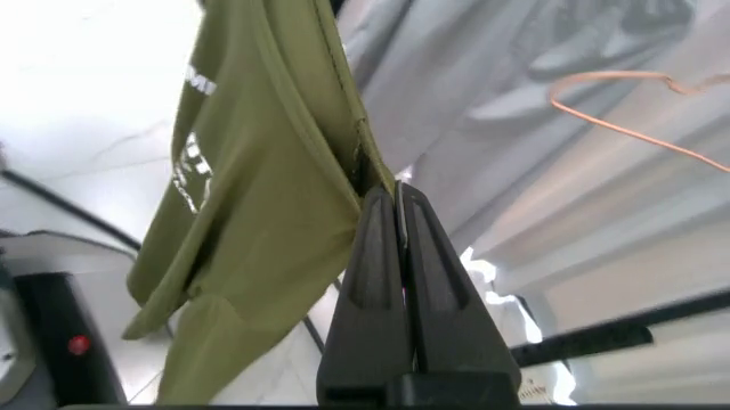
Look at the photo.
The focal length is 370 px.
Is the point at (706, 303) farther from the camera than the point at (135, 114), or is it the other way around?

point at (135, 114)

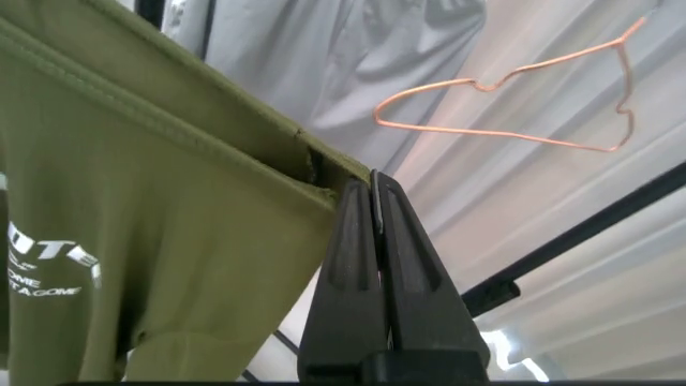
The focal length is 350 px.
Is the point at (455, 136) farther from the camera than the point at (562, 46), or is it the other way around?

point at (455, 136)

